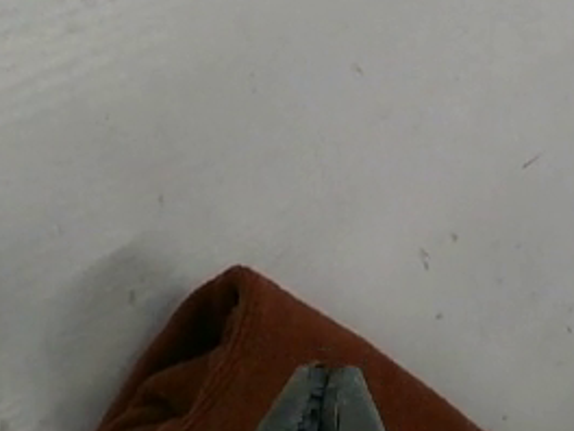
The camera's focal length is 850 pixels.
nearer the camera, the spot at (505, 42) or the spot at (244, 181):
spot at (244, 181)
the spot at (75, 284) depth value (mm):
221
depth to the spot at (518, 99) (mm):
308
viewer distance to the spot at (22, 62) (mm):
217
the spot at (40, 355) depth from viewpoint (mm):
216
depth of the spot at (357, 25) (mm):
271
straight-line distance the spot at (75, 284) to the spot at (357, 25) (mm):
120
